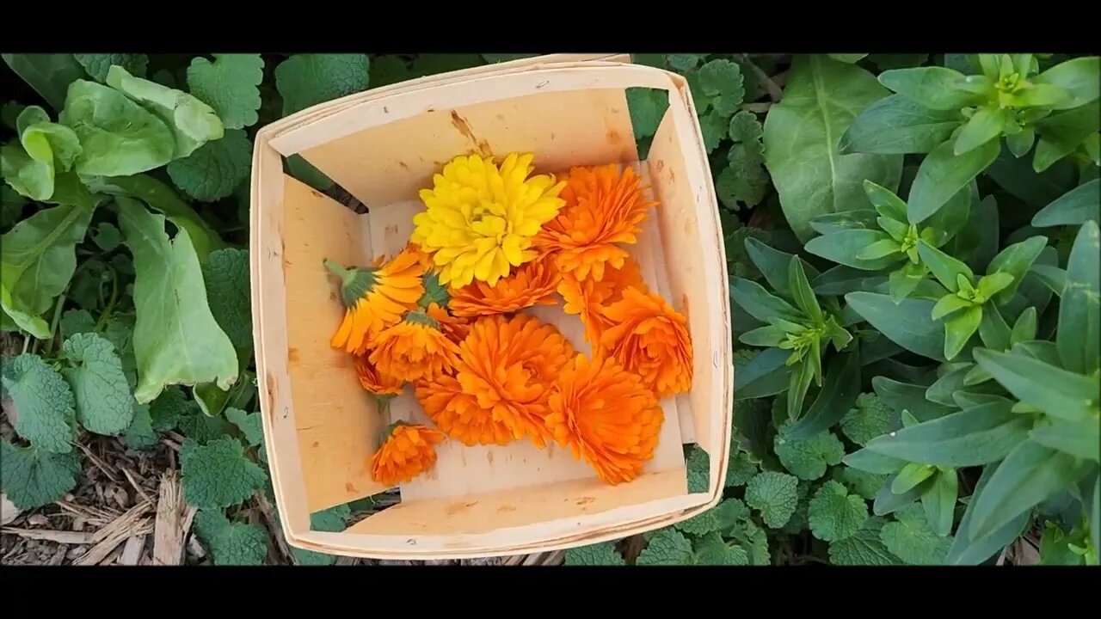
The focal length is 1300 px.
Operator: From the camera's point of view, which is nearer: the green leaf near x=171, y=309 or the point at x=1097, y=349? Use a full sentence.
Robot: Between the green leaf near x=171, y=309 and the point at x=1097, y=349, the lens is nearest to the point at x=1097, y=349.
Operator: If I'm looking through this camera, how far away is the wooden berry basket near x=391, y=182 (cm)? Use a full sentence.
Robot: The wooden berry basket near x=391, y=182 lies at roughly 46.1 cm from the camera.
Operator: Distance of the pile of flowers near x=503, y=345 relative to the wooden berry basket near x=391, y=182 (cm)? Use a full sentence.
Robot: Measured in 3D, the distance from the wooden berry basket near x=391, y=182 to the pile of flowers near x=503, y=345 is 7.3 cm.
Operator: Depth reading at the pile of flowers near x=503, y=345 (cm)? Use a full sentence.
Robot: The pile of flowers near x=503, y=345 sits 44.1 cm from the camera.
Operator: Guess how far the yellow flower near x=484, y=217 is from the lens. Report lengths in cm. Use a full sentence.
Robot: Looking through the camera, the yellow flower near x=484, y=217 is about 43.9 cm away.
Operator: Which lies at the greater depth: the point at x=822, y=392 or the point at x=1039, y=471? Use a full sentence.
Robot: Measured from the camera, the farther of the point at x=822, y=392 and the point at x=1039, y=471 is the point at x=822, y=392.
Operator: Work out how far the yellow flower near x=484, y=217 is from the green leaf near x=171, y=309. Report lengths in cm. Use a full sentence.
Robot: The distance separating the yellow flower near x=484, y=217 and the green leaf near x=171, y=309 is roughly 10.9 cm.
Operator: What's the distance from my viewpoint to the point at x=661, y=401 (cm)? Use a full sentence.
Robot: The point at x=661, y=401 appears at a camera distance of 45.5 cm.
